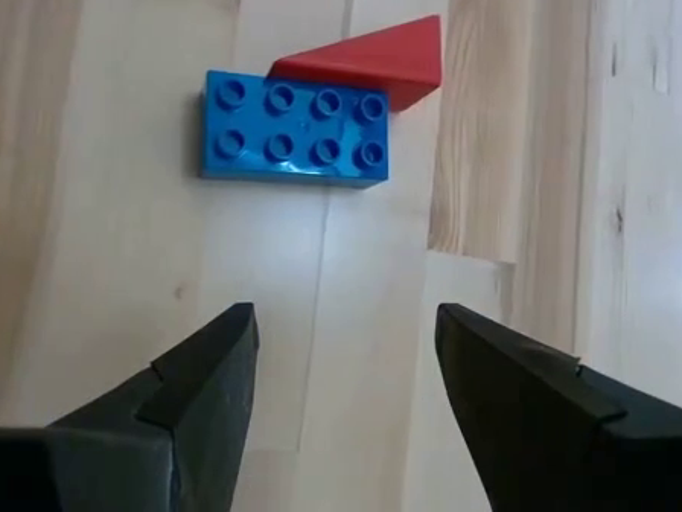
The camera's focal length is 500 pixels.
The span of the blue block at pixel (294, 131) from edge to edge is 1.3 inches.
In this image, the depth of the blue block at pixel (294, 131) is roughly 6.6 inches.
The length of the blue block at pixel (294, 131) is about 2.5 inches.
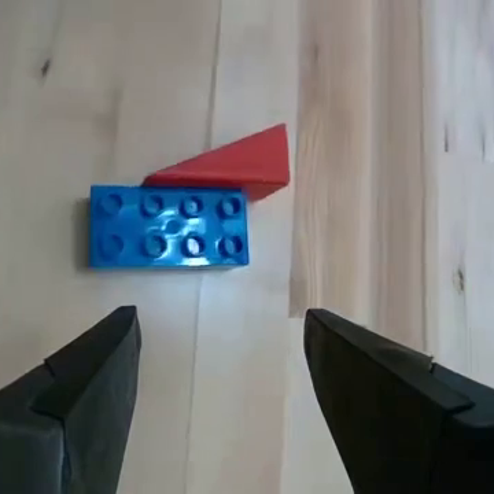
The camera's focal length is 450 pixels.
In this image, the depth of the red block at pixel (247, 165) is roughly 7.2 inches.
